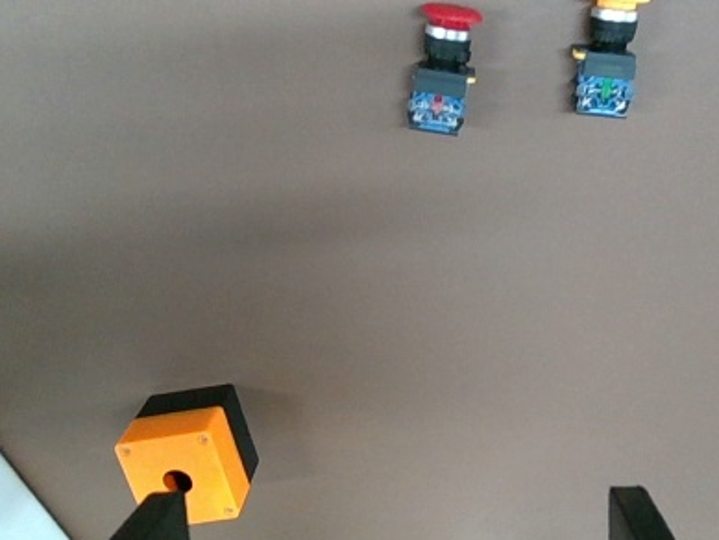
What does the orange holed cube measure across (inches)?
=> 4 inches
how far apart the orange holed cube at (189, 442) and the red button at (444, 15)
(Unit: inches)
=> 13 inches
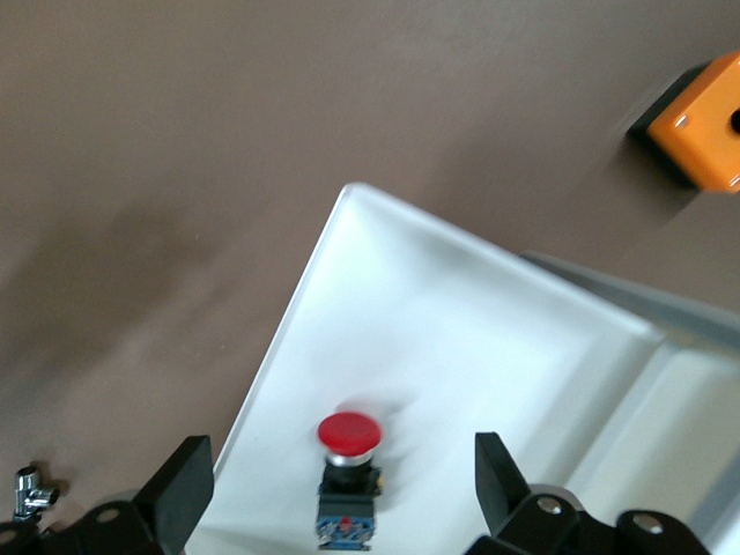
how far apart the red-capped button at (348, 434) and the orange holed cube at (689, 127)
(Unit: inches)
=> 13 inches
